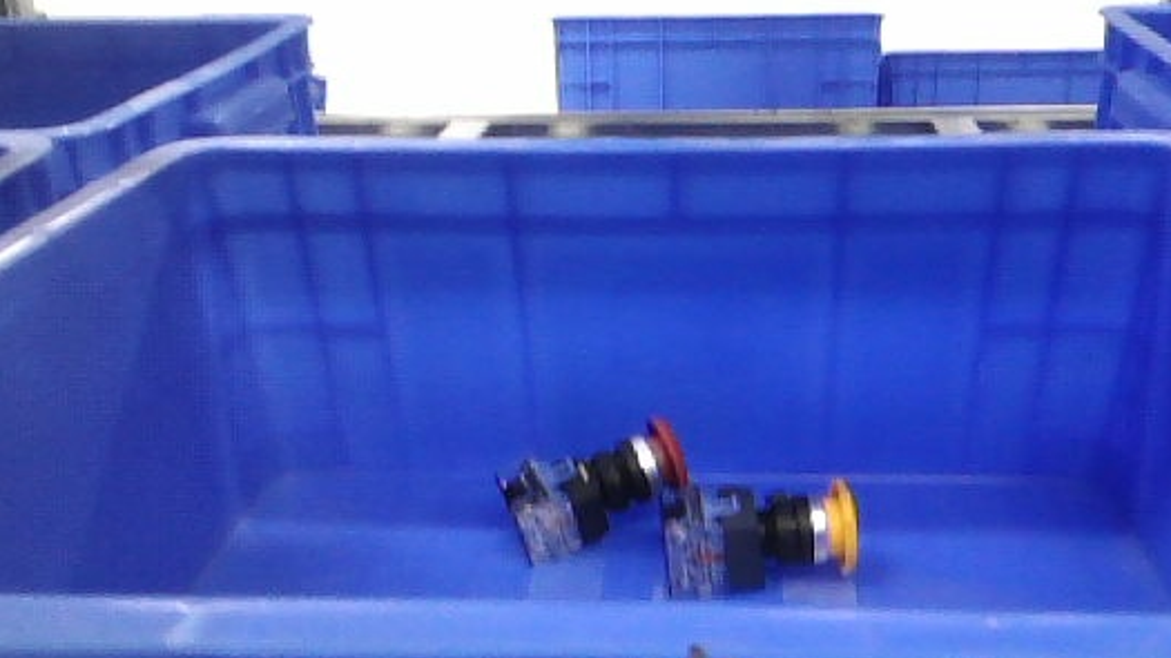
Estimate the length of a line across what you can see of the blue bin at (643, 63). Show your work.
Physical span: about 41.7 cm
Edges: (559, 65), (878, 60)
Span in the image = sqrt((878 - 559)^2 + (65 - 60)^2) = 319 px
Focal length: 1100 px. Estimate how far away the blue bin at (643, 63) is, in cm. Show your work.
Depth = focal length * physical span / span in the image = 1100 * 41.7 / 319 = 143.8 cm
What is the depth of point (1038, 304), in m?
0.477
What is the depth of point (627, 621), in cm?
18.7
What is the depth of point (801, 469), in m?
0.523
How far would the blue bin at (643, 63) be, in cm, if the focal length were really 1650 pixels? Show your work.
Depth = focal length * physical span / span in the image = 1650 * 41.7 / 319 = 215.7 cm
